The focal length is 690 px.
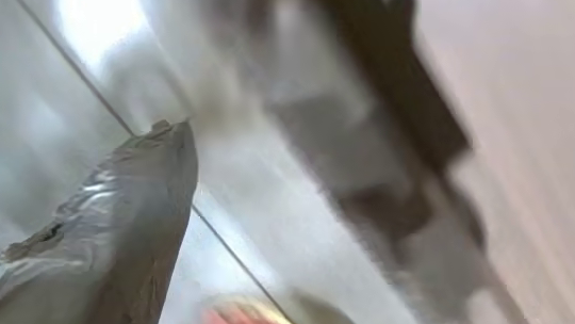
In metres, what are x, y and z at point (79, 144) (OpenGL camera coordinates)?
(-0.178, 0.014, -0.645)

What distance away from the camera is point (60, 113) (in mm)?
634

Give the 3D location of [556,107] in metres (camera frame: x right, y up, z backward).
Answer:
(0.153, 0.032, -0.376)

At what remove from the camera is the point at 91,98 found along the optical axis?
62.9 centimetres

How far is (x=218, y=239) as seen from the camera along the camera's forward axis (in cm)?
67.7

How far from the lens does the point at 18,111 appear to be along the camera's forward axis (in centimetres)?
63.4

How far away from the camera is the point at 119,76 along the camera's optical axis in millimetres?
622

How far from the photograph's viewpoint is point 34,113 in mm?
635

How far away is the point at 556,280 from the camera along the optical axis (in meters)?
0.420

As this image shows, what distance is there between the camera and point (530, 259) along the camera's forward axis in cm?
41.3

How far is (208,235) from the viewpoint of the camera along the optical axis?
2.217ft
